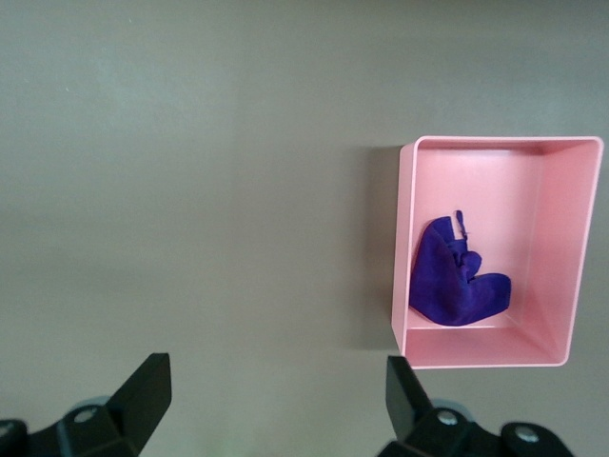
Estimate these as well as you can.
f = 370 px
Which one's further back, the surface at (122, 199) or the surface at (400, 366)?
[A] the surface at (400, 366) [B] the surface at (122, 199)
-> [B]
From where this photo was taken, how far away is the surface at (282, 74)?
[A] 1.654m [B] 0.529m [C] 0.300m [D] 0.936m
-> [B]
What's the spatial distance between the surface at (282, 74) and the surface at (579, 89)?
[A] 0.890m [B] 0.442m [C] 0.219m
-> [B]
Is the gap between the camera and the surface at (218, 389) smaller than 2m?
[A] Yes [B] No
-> [A]
